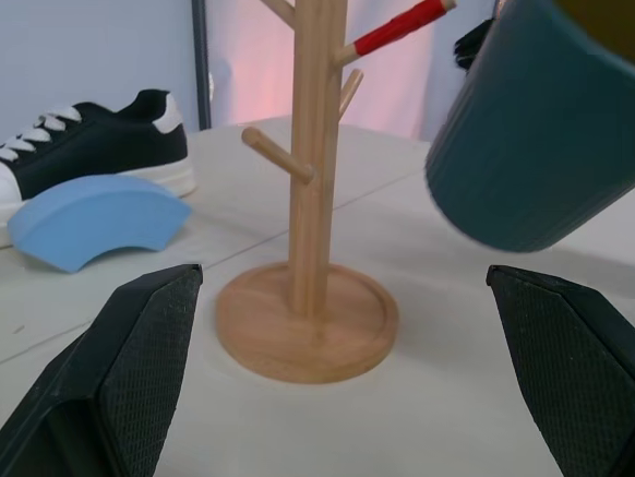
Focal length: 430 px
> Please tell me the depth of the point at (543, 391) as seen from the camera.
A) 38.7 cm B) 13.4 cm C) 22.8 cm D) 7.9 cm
D
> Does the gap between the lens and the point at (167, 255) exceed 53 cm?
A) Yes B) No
B
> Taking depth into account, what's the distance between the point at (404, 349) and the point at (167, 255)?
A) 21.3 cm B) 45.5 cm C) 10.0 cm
A
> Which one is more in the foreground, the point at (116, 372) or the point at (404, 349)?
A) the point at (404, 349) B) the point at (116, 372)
B
